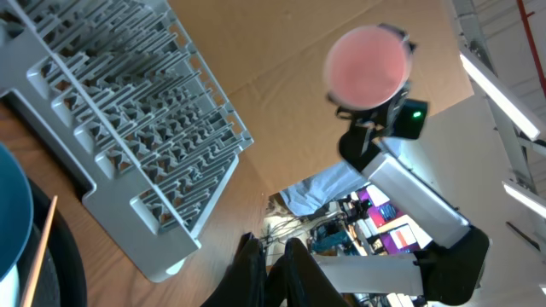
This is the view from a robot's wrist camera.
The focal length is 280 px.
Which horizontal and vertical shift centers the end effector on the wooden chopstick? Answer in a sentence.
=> 237 mm left and 144 mm down should do it.
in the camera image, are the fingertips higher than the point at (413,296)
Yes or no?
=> Yes.
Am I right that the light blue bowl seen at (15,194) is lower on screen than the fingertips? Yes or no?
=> No.
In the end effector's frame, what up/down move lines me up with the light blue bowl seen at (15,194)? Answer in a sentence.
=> In the end effector's frame, the vertical correction needed to align with the light blue bowl seen at (15,194) is 80 mm down.
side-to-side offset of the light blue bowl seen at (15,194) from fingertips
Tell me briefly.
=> 250 mm left, more or less.
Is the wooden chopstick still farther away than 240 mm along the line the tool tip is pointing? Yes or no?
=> No.
